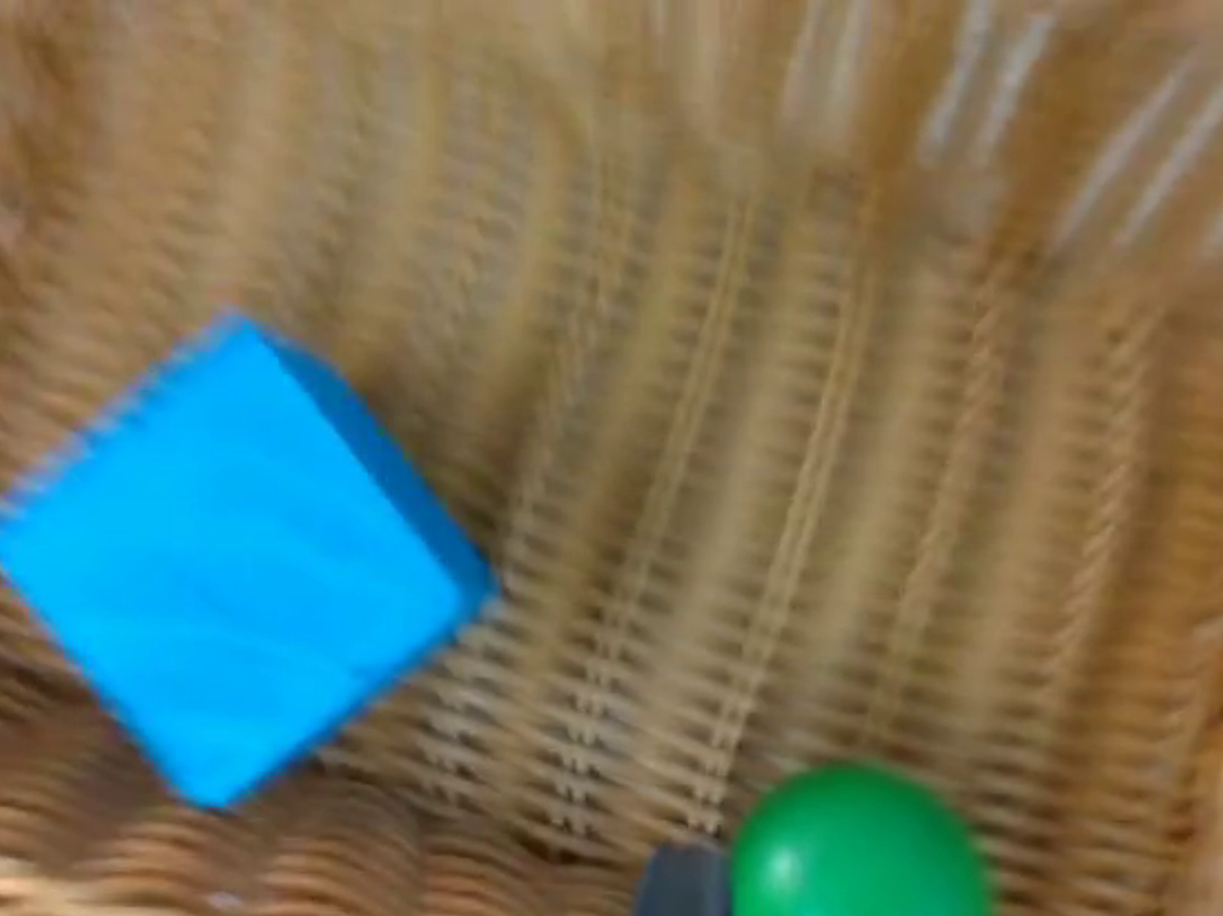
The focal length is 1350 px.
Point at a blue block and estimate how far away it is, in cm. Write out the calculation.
Pixel: (237, 556)
Endpoints: (116, 406), (358, 707)
Size in the image = √((358 − 116)² + (707 − 406)²) = 386 px
Physical size ≈ 5.6 cm
Depth = focal length × physical size ÷ size in the image = 1350 × 5.6 ÷ 386 = 19.6 cm
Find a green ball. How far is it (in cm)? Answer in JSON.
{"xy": [861, 879], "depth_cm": 22.4}
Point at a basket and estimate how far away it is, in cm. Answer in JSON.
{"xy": [885, 373], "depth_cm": 25.4}
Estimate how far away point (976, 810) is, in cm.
25.4
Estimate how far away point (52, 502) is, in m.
0.197
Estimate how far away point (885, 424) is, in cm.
25.4
